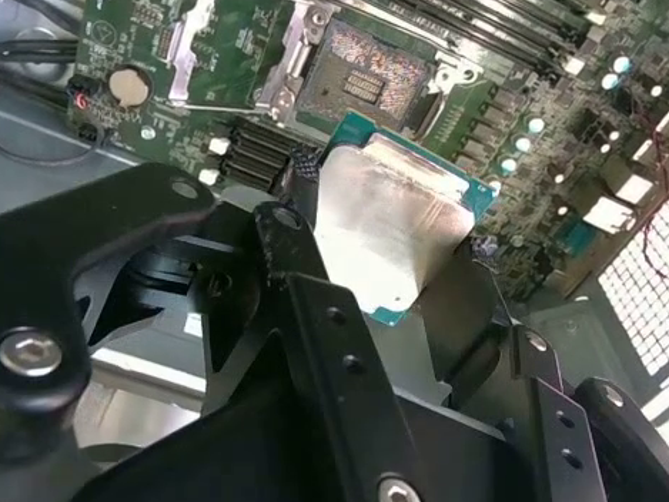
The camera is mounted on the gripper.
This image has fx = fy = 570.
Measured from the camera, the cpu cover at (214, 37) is 11.3in away.
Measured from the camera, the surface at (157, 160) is 12.9in away.
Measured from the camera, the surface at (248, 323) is 3.9in away.
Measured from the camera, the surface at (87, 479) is 2.4in away.
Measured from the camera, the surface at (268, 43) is 11.3in away.
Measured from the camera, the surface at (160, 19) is 11.2in away.
